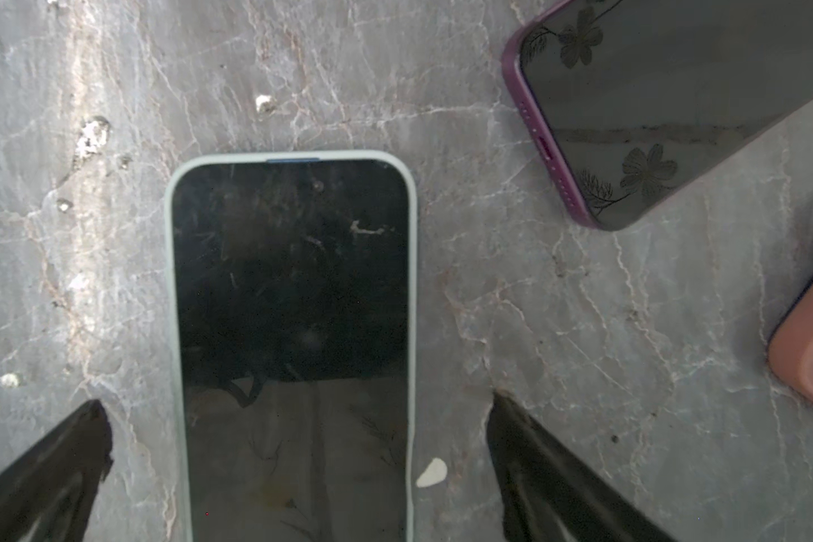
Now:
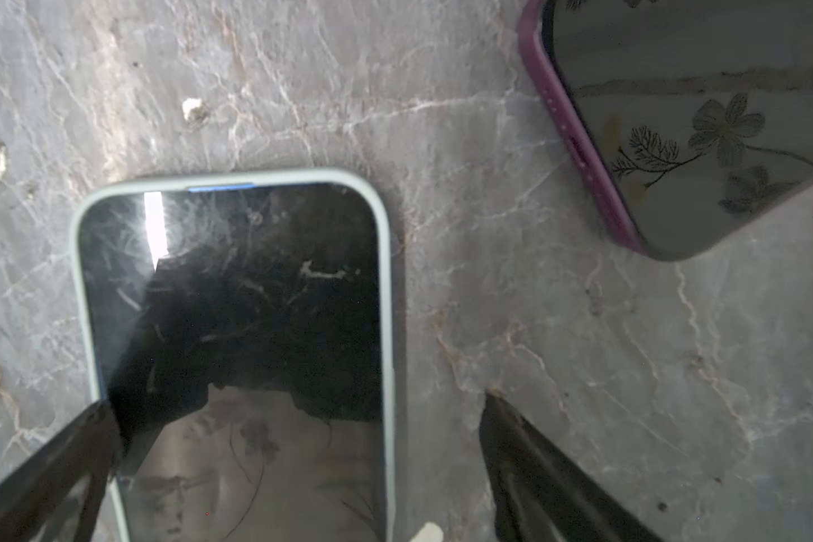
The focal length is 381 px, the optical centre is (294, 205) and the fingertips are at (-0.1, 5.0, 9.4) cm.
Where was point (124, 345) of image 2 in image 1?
[201, 292]
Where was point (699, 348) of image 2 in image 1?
[634, 304]
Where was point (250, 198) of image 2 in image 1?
[315, 170]
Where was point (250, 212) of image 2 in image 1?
[314, 181]
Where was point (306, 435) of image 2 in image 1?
[346, 372]
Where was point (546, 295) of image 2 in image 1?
[524, 260]
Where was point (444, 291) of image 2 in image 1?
[449, 255]
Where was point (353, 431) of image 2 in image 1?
[384, 369]
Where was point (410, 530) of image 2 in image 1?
[420, 465]
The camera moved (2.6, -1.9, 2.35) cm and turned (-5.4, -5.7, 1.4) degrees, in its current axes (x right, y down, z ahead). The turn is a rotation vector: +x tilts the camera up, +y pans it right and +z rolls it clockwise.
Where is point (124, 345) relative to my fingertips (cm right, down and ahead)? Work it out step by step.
In image 1: (201, 292)
Lens distortion: small
With the camera's turn undone = (201, 292) rotated by (5.4, 5.7, -1.4) degrees = (243, 255)
Disparity in x = 243 − 124 = 119 px
Pixels from centre = 243 − 294 = -51 px
Depth = (focal length × move right − pixels from centre × move ahead) ÷ disparity = (381 × 2.6 − (-51) × 2.35) ÷ 119 = (990.6 − (-119.85)) ÷ 119 = 1110.45 ÷ 119 = 9.3 cm
Right of the camera ≈ -4.2 cm
Down from the camera ≈ 3.2 cm
Offset = (right, down, depth) − fingertips = (-4.2, 3.2, 9.3) − (-0.1, 5.0, 9.4) = (-4.1, -1.8, -0.1) cm
Is that point where the fingertips would close? maybe
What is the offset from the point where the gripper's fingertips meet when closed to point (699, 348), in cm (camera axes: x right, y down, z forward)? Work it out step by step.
In image 1: (634, 304)
Lens distortion: small
With the camera's turn undone = (634, 304) rotated by (5.4, 5.7, -1.4) degrees = (703, 265)
Disparity in y = 265 − 348 = -83 px
Pixels from centre = 265 − 205 = 60 px
Depth = (focal length × move down − pixels from centre × move ahead) ÷ disparity = (381 × (-1.9) − 60 × 2.35) ÷ (-83) = (-723.9 − 141) ÷ (-83) = -864.9 ÷ (-83) = 10.4 cm
Right of the camera ≈ 11.1 cm
Down from the camera ≈ 3.7 cm
Offset = (right, down, depth) − fingertips = (11.1, 3.7, 10.4) − (-0.1, 5.0, 9.4) = (11.2, -1.3, 1.0) cm
Is that point where the fingertips would close? no
